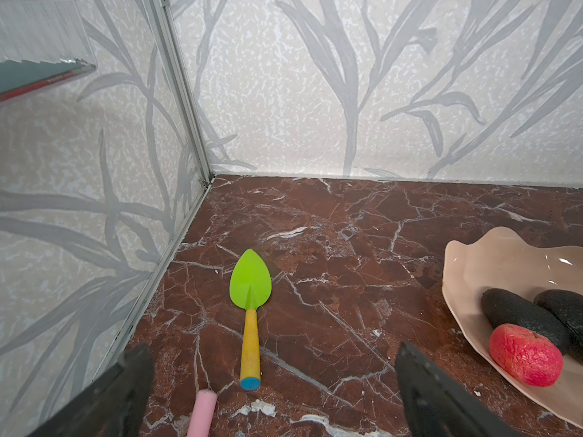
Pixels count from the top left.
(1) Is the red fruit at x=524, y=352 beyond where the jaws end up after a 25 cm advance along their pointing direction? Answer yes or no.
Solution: No
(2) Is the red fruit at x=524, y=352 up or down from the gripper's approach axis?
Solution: Down
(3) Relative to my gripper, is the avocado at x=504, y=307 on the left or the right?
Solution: Right
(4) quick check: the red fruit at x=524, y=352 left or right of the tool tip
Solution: Right
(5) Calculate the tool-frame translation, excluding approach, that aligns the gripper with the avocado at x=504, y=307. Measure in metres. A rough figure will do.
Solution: 0.31 m right, then 0.16 m down
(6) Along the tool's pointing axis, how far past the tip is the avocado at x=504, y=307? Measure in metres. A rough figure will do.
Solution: 0.17 m
